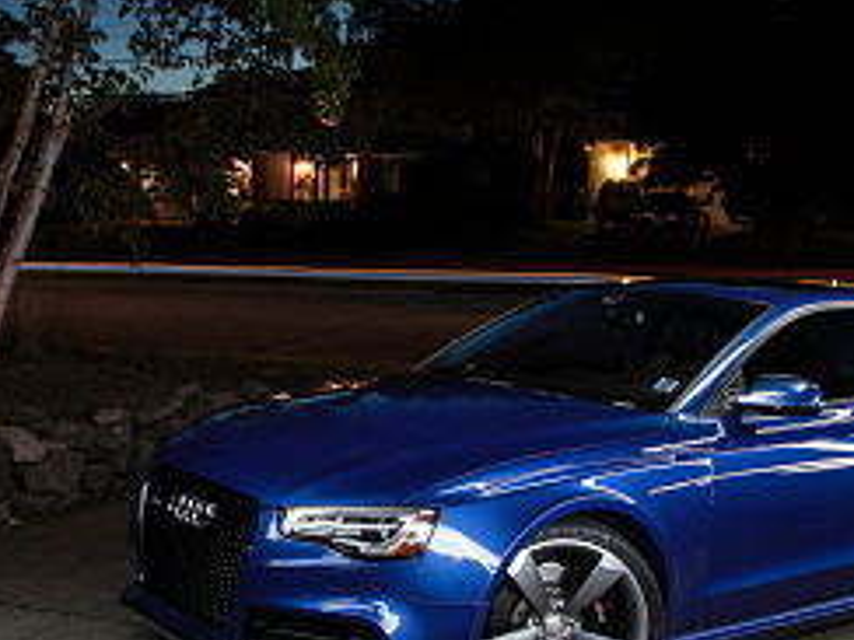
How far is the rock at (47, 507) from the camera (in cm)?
718.6
